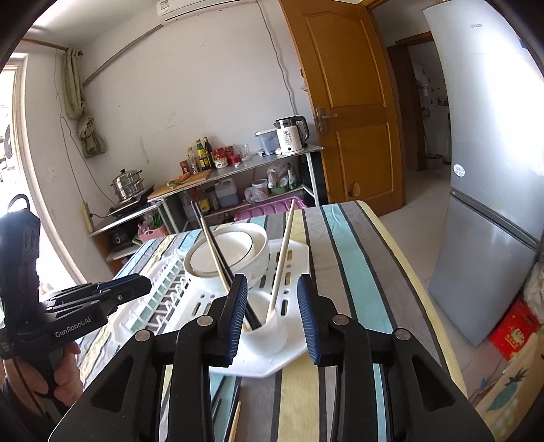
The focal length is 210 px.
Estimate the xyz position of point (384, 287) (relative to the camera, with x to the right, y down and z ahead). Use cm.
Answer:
(18.0, 9.3, 28.7)

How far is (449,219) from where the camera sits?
656 millimetres

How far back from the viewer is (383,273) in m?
0.311

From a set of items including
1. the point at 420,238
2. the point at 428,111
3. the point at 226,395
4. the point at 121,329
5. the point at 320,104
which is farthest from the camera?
the point at 428,111

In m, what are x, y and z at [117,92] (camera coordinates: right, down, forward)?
(-1.346, -1.192, 1.171)

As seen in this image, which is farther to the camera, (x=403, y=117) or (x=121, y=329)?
(x=403, y=117)

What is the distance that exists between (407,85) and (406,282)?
3.147 metres

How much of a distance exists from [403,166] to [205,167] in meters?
1.730

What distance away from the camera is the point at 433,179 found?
213.5 centimetres

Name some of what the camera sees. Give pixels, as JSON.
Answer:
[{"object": "dark chopstick", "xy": [199, 218]}, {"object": "fridge", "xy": [492, 170]}, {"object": "pale wooden chopstick", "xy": [282, 258]}]

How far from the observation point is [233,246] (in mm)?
390

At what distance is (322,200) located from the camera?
5.212ft

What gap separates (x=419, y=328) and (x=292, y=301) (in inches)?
7.68

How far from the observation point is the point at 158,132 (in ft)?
4.721

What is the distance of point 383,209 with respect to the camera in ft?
5.601

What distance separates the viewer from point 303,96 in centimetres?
150.1

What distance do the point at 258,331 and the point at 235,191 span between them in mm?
1491

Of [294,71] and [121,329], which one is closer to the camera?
[121,329]
